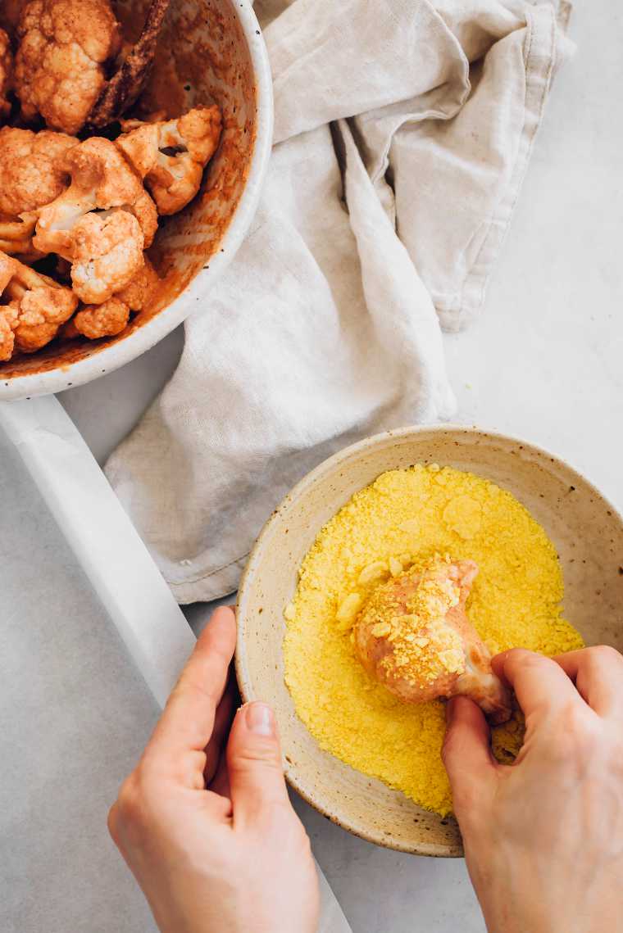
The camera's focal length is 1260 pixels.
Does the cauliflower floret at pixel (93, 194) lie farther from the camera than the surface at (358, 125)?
Nope.
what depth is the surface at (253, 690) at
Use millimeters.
Roughly 587 mm.
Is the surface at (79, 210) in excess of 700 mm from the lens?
Nope.
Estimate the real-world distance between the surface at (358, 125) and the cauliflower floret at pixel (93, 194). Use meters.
Roughly 0.162 m.
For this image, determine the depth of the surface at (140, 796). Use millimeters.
Roughly 545 mm.
